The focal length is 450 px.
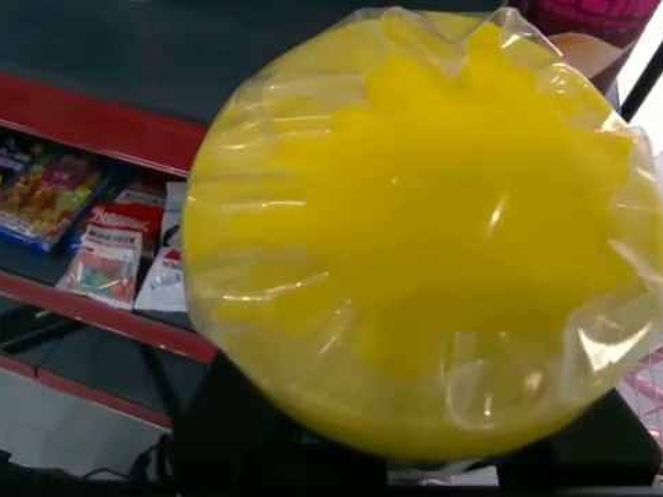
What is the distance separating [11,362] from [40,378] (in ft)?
0.24

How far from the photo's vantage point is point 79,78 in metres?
0.34

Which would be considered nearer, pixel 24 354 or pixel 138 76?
pixel 138 76

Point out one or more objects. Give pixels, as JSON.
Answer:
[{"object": "yellow-lid can", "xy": [420, 235]}]

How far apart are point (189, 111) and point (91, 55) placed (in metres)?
0.11

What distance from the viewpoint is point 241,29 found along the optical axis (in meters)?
0.40

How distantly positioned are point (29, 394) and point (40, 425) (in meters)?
0.09

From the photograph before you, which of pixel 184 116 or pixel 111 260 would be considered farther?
pixel 111 260

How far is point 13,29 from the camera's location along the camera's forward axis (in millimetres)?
384

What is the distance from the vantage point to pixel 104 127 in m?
0.34

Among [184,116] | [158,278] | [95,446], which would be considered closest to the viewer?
[184,116]

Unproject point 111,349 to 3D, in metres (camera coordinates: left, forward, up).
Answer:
(0.520, 1.084, -0.241)

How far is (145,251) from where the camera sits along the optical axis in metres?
0.72

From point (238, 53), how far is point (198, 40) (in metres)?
0.04

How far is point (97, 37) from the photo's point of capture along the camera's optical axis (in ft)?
1.24

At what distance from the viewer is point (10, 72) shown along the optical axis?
0.34 metres

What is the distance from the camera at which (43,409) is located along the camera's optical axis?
1.08 metres

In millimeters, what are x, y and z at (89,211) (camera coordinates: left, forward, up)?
(413, 783, 62)
